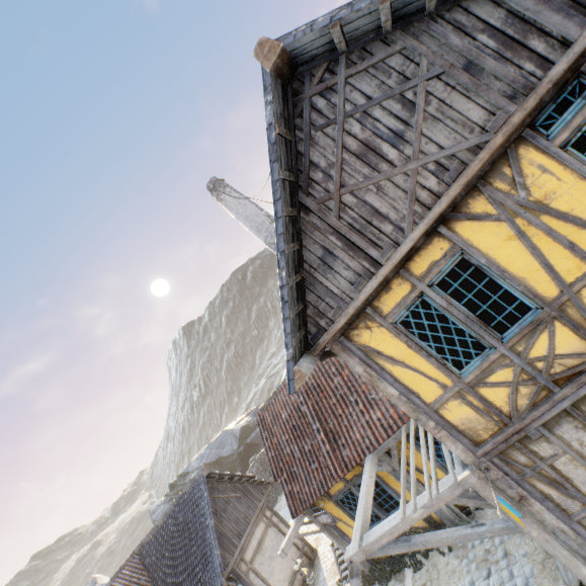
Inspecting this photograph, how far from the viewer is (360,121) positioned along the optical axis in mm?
4427

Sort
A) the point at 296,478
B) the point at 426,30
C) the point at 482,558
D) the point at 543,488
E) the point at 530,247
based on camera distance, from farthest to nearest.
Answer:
the point at 296,478 → the point at 482,558 → the point at 543,488 → the point at 530,247 → the point at 426,30

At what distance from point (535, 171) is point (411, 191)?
1.49 meters

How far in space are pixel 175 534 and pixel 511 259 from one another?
16244 millimetres

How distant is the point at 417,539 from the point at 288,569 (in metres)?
9.72

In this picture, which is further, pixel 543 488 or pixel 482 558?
pixel 482 558

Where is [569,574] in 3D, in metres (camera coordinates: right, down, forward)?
(4.90, 4.99, 5.88)

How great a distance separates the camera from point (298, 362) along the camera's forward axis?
194 inches

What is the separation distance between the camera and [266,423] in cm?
1224

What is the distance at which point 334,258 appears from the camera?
495 centimetres

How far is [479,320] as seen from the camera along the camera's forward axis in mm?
4737

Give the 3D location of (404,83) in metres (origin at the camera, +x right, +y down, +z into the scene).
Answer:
(1.42, -2.68, 4.18)

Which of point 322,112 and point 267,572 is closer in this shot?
point 322,112

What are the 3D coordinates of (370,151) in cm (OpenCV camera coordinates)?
(107, -194, 447)

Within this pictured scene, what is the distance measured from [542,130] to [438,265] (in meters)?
1.98

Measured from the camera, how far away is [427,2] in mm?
3684

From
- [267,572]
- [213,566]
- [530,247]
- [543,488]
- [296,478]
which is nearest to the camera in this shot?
[530,247]

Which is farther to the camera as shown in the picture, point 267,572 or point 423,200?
point 267,572

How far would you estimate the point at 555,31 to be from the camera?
3.61 metres

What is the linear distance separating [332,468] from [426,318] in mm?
6481

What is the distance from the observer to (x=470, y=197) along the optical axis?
175 inches

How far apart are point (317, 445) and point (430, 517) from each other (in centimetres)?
353

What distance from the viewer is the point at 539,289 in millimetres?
4422
